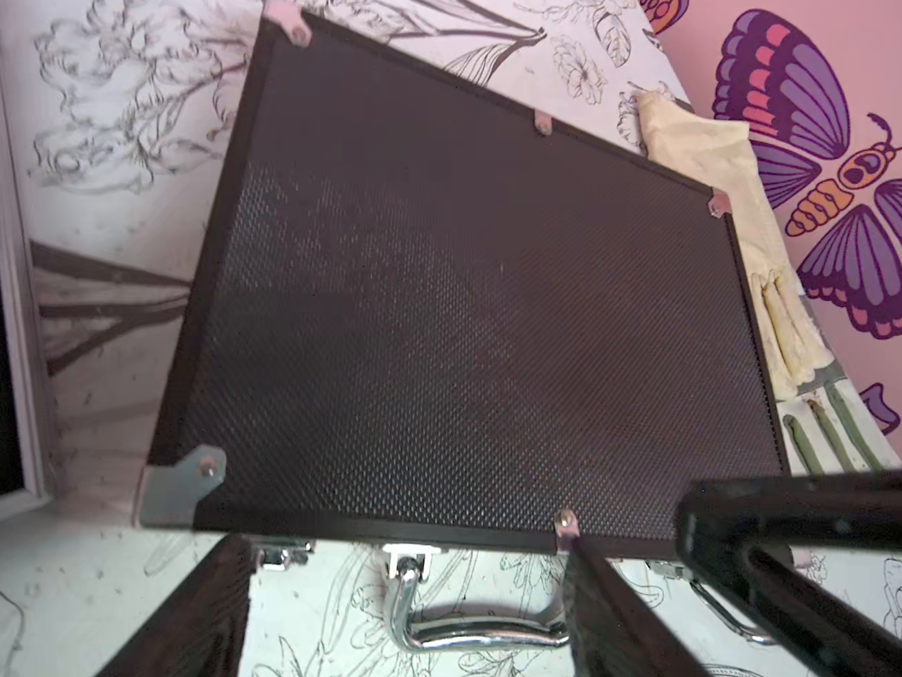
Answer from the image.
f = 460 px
Q1. Which is nearer the gripper, the handle @ (x=482, y=630) or the large dark-grey ribbed case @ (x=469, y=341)? Tell me briefly.
A1. Should be the large dark-grey ribbed case.

